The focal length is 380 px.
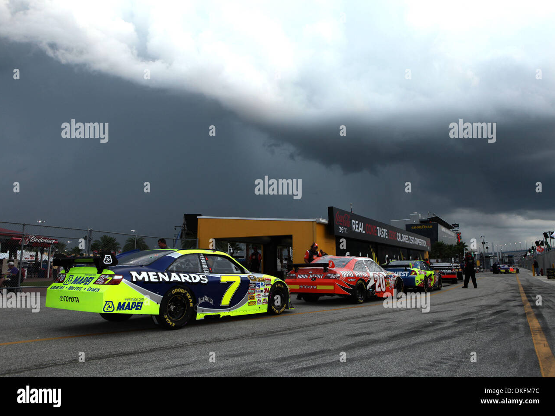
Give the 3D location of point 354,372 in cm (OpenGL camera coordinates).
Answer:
(76, -163, -378)

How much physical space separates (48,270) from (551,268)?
44581 mm

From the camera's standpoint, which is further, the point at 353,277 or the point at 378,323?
the point at 353,277

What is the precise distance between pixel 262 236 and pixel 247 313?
49.9 ft

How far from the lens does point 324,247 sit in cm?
2131

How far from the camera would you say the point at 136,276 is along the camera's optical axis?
5.80 m

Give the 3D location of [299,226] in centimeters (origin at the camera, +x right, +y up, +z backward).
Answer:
(121, -101, -2129)

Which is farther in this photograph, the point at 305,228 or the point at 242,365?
the point at 305,228

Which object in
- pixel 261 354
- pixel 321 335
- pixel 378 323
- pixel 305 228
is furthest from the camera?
pixel 305 228

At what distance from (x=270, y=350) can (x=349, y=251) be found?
20.2 metres

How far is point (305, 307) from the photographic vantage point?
1014cm

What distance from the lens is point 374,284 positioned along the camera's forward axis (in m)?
11.7

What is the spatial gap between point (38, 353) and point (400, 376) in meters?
4.07

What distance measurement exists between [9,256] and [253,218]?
468 inches

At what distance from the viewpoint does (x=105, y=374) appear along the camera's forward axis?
366cm

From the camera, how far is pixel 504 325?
6.93 metres

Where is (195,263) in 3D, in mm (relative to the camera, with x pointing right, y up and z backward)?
(-1469, -1002, -6858)

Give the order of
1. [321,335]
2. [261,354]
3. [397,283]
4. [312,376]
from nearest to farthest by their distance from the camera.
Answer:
1. [312,376]
2. [261,354]
3. [321,335]
4. [397,283]

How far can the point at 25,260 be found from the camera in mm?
37196

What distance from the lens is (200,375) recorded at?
367 cm

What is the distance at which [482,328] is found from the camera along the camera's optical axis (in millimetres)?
6579
